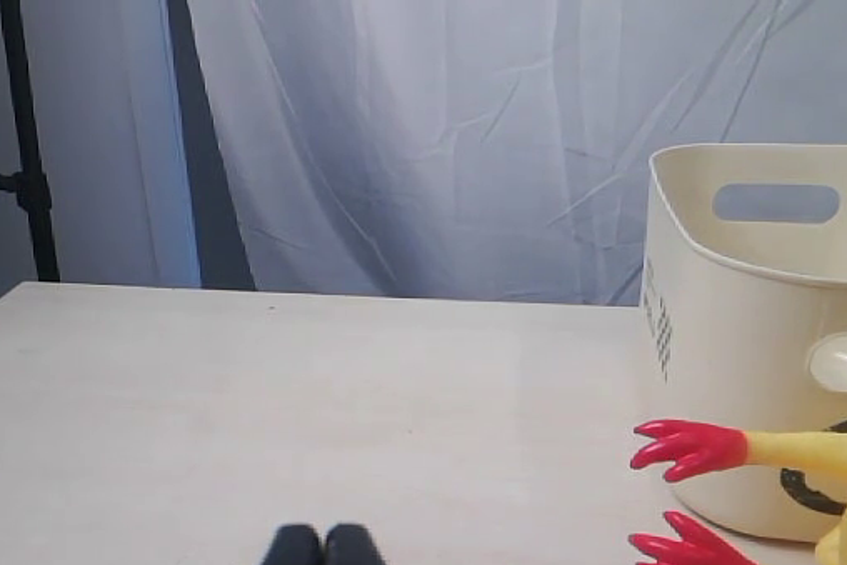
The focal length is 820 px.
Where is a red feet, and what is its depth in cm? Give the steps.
Pixel: (702, 449)
Edge pixels: (689, 422), (689, 477)
Span in the image = 477 - 422 = 55 px
Physical span: about 2.1 cm
Distance = focal length * physical span / span in the image = 820 * 2.1 / 55 = 31.3 cm
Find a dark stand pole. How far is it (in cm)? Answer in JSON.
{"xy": [27, 184], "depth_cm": 81.9}
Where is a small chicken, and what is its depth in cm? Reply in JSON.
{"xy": [697, 562], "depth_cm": 28.8}
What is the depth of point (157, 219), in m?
1.10
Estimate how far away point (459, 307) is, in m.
0.68
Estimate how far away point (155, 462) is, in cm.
49.4
